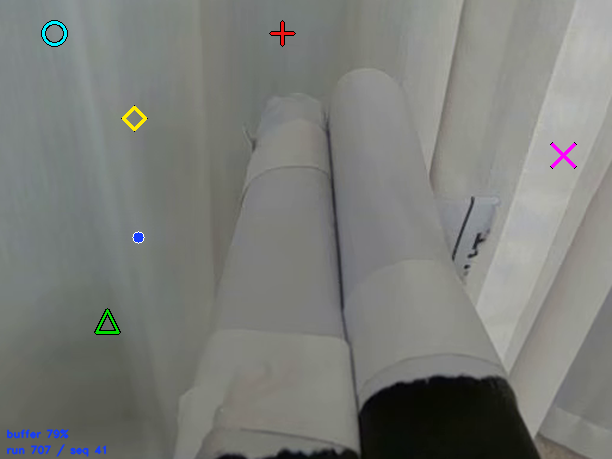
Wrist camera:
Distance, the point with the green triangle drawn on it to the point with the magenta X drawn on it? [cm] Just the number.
44.7
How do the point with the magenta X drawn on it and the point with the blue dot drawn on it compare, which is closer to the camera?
point with the magenta X drawn on it
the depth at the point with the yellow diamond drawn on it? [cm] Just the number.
49.3
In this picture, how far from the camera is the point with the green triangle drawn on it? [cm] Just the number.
70.6
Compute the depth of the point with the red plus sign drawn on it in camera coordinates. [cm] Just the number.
44.4
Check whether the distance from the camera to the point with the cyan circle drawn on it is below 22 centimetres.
no
